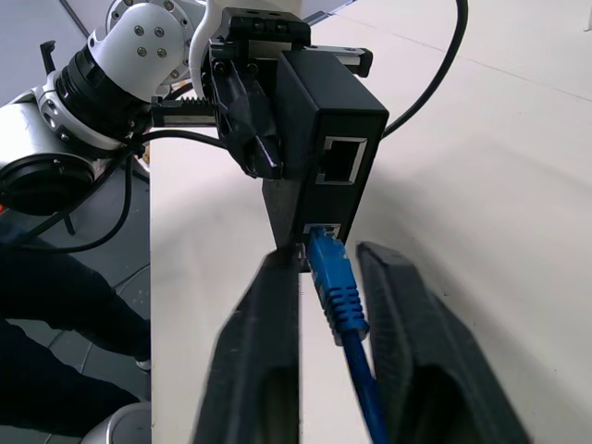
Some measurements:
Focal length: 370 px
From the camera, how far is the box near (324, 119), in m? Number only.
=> 0.096
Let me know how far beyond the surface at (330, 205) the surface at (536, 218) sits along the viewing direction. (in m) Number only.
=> 0.112
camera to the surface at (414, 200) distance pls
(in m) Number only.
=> 0.268
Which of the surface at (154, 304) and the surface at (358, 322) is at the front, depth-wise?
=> surface at (358, 322)
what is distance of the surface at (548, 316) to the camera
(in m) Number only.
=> 0.183
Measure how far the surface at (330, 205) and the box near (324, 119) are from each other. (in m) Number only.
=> 0.028
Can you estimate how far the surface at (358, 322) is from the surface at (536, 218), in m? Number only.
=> 0.198
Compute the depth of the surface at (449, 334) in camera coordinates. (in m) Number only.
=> 0.063
